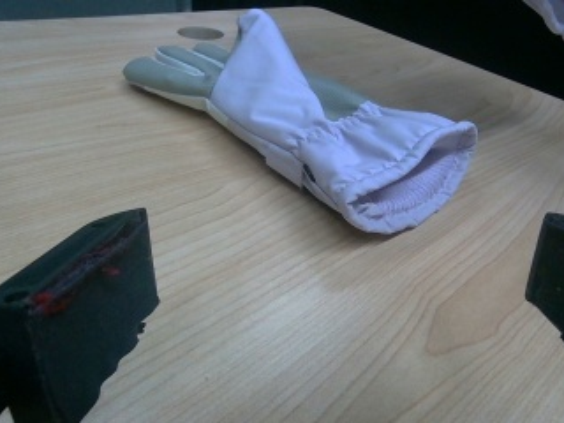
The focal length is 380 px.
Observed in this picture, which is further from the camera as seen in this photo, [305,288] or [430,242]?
[430,242]

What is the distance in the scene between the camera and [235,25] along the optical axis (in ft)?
1.54

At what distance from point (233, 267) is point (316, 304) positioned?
0.04m

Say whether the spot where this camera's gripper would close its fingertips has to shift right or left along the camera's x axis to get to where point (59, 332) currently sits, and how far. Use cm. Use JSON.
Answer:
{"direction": "left", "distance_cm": 4.9}

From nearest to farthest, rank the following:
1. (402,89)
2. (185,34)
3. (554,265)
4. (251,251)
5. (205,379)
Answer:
(554,265) < (205,379) < (251,251) < (402,89) < (185,34)

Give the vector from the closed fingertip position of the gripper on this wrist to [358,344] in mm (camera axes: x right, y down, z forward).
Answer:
(13, 43, 30)

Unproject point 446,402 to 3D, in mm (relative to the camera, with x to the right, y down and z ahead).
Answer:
(57, 66, 127)

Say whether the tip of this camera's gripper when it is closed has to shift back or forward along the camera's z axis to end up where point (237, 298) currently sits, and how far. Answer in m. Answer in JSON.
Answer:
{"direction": "forward", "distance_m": 0.043}

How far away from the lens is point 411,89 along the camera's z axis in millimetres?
360

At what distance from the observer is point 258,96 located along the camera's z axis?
22.6 cm

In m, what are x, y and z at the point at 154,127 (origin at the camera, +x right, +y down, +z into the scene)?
(-0.083, -0.055, 0.256)

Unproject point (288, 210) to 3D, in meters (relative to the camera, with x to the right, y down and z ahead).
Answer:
(0.004, 0.000, 0.202)

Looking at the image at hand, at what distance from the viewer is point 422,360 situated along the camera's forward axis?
13.9 centimetres

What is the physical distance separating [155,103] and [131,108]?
1.9 centimetres

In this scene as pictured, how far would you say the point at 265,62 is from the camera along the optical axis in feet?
0.77

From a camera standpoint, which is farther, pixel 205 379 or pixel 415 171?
pixel 415 171

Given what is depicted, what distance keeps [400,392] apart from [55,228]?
0.524 feet

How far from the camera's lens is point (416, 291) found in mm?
166

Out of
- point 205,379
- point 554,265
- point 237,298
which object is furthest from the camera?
point 237,298

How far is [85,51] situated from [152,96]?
0.11m

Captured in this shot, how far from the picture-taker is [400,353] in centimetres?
14.1

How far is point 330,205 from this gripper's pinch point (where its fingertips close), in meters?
0.08

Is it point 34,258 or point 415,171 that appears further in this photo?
point 415,171

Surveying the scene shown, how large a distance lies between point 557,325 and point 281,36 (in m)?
0.23

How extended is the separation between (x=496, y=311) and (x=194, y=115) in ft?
0.73

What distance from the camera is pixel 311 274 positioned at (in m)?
0.17

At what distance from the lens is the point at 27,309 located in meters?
0.05
